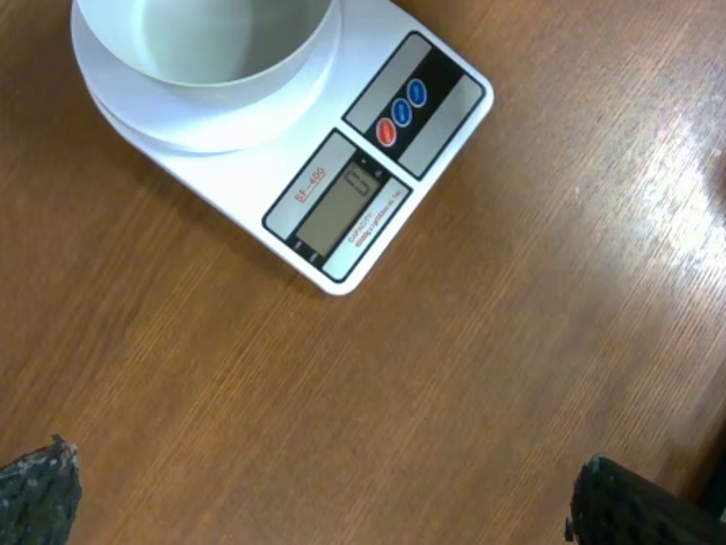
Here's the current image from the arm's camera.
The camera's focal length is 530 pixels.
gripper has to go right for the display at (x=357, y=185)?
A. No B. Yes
B. Yes
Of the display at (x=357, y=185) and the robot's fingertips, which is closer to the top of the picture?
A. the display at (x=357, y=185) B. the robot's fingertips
A. the display at (x=357, y=185)
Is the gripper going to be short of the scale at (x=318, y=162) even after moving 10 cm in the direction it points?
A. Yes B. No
A. Yes
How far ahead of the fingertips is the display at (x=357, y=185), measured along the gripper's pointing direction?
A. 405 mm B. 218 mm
B. 218 mm
